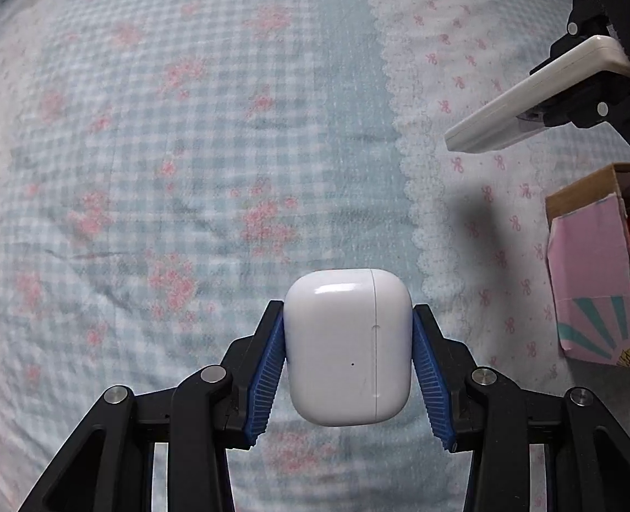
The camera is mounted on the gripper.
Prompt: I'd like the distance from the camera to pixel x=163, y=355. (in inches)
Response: 9.5 inches.

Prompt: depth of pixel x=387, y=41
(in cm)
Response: 29.4 centimetres.

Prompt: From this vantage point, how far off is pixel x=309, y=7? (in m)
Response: 0.294 metres.

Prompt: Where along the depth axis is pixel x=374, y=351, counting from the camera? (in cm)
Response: 10.7 centimetres.

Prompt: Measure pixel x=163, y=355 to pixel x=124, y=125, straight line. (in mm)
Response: 207 millimetres.

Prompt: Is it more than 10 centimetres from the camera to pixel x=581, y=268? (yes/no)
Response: Yes.

